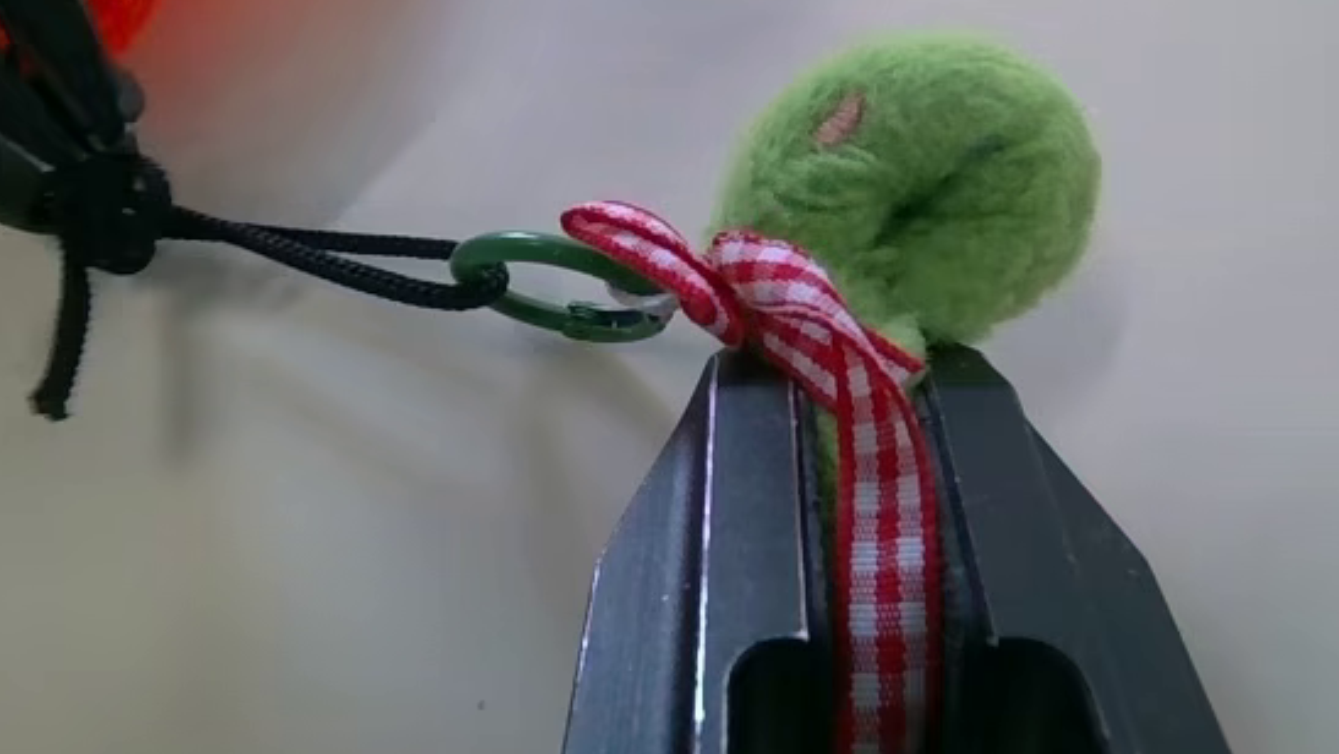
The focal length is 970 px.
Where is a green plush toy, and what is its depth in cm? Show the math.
Pixel: (926, 165)
Opposite edges: (788, 90), (1068, 270)
Apparent size = √((1068 - 788)² + (270 - 90)²) = 333 px
Real size ≈ 3.3 cm
Depth = focal length × real size / apparent size = 970 × 3.3 / 333 = 9.6 cm
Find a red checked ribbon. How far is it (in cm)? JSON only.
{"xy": [757, 292], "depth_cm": 7.5}
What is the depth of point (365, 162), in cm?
12.2
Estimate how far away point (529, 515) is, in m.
0.102
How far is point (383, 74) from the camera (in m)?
0.133
